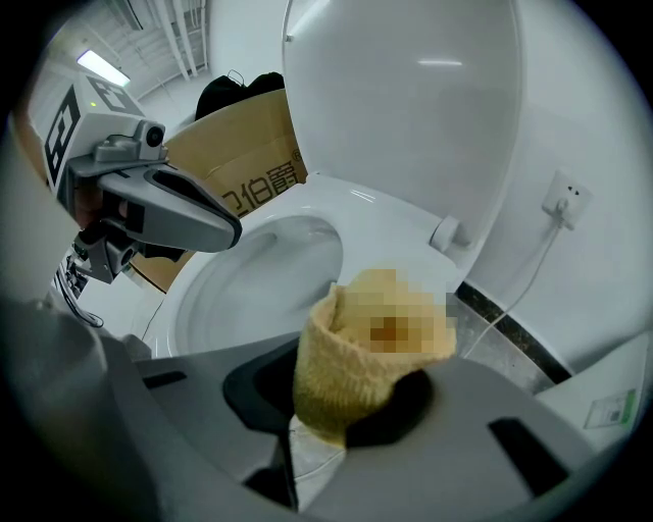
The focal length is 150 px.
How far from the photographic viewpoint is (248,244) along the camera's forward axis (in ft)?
1.010

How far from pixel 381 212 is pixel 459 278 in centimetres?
11.2

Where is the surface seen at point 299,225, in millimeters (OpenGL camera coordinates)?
(-68, 71, -339)

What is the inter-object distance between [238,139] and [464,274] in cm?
48.1

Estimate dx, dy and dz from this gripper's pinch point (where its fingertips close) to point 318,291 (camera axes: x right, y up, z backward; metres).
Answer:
(-0.021, -0.032, -0.276)

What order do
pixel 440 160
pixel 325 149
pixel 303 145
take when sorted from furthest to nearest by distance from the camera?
1. pixel 303 145
2. pixel 325 149
3. pixel 440 160

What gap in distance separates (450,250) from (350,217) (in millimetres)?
123

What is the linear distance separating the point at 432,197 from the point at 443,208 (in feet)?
0.052

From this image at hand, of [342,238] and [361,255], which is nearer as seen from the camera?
[361,255]

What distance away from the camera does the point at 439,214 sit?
136 mm

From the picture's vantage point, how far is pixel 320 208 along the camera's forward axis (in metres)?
0.238

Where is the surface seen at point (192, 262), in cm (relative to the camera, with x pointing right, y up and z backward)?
(-28.0, -1.1, -25.2)

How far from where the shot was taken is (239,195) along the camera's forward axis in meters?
0.357

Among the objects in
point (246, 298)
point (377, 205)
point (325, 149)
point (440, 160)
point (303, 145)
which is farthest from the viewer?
point (246, 298)

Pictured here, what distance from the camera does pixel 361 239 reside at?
17.3 centimetres

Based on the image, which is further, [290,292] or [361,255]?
[290,292]

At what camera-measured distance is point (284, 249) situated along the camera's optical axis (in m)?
0.357

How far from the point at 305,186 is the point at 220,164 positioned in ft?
0.739

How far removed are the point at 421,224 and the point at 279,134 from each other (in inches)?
15.98

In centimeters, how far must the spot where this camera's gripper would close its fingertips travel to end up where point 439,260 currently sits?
11.8

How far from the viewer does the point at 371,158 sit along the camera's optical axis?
17.2cm

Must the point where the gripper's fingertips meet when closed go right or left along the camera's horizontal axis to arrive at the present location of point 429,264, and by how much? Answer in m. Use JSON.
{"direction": "right", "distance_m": 0.096}

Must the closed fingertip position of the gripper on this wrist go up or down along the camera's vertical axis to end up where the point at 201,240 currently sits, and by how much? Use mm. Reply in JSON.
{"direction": "up", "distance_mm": 65}

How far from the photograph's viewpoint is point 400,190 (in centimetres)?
16.4

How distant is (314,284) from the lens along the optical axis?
1.244ft

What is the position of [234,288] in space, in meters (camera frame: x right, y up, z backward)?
(-0.215, -0.069, -0.310)
